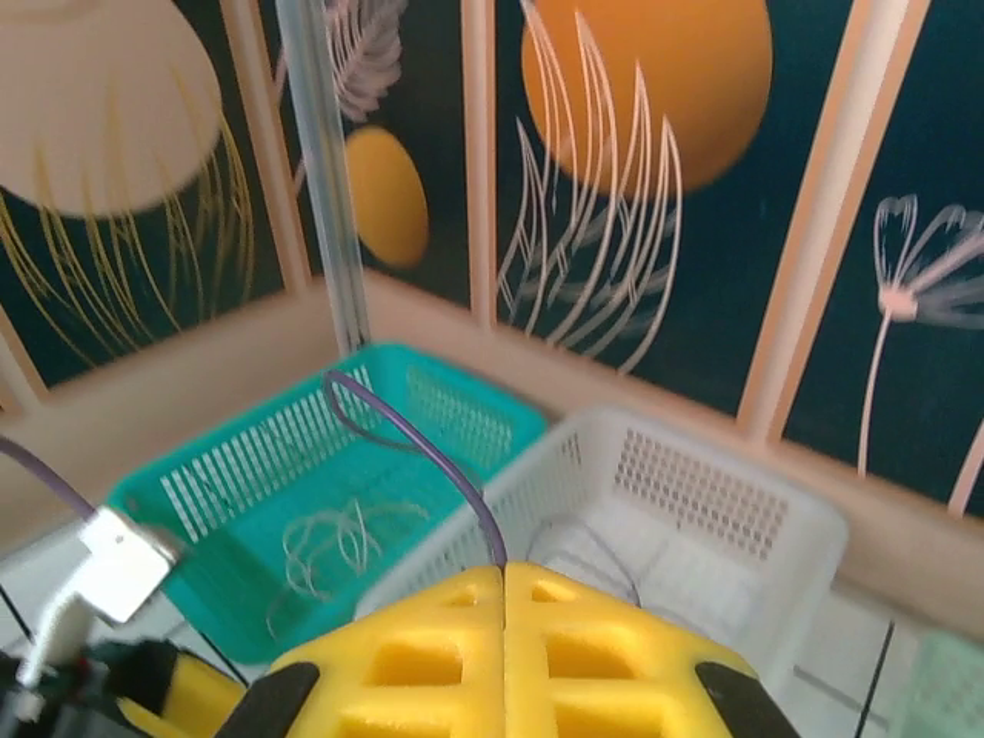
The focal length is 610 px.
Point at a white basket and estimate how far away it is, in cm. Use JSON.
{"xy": [729, 549], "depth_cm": 58.5}
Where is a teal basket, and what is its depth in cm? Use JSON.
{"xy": [282, 465], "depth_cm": 67.1}
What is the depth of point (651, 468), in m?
0.617
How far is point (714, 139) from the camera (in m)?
0.493
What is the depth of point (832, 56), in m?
0.416
